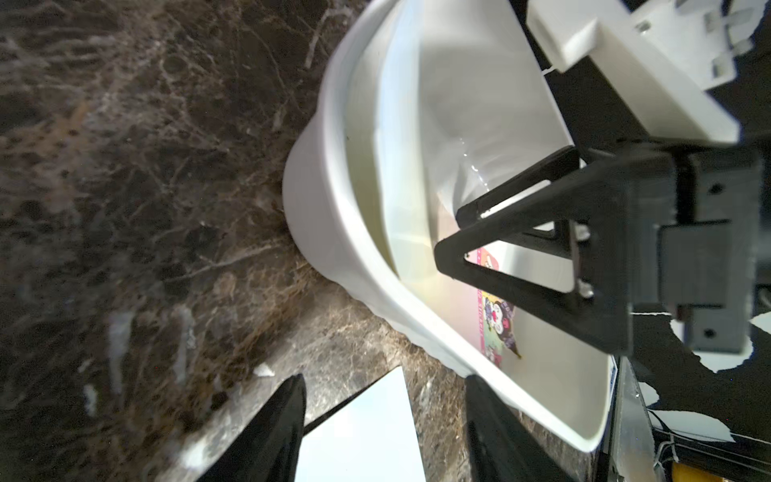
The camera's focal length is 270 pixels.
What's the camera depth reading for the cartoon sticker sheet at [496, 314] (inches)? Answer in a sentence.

The cartoon sticker sheet at [496, 314] appears at a camera distance of 8.3 inches.

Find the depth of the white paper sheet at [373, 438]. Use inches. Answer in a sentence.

From where the picture was taken, the white paper sheet at [373, 438] is about 5.5 inches away.

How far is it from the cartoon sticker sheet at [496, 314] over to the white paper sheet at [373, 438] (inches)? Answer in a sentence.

Between the cartoon sticker sheet at [496, 314] and the white paper sheet at [373, 438], the distance is 4.9 inches.

